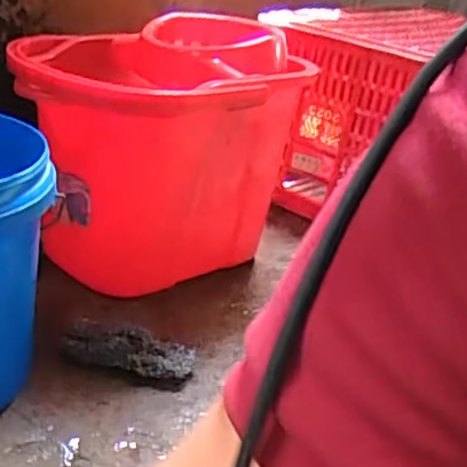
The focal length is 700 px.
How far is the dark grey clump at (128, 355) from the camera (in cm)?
81.8
